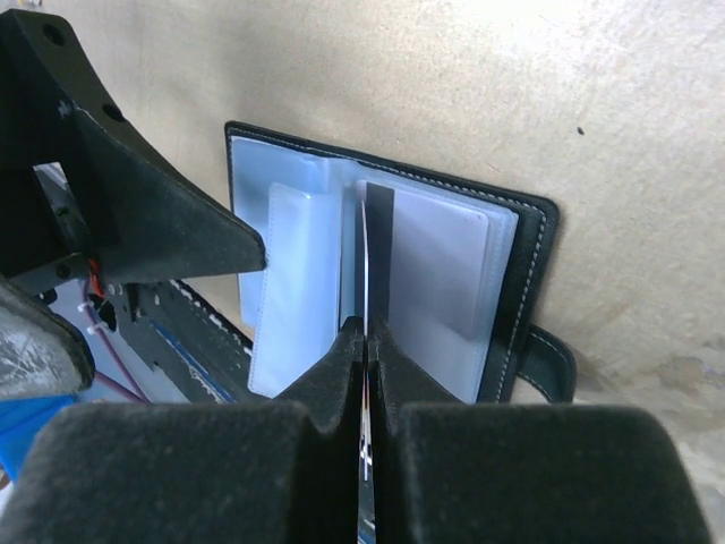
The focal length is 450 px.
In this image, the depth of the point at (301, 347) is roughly 16.8cm.
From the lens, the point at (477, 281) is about 14.2cm away.
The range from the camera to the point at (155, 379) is 41.2cm.
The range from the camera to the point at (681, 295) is 11.3cm.
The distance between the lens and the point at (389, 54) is 14.6cm.
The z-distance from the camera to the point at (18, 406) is 66.1cm.
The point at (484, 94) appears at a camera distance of 13.0cm.
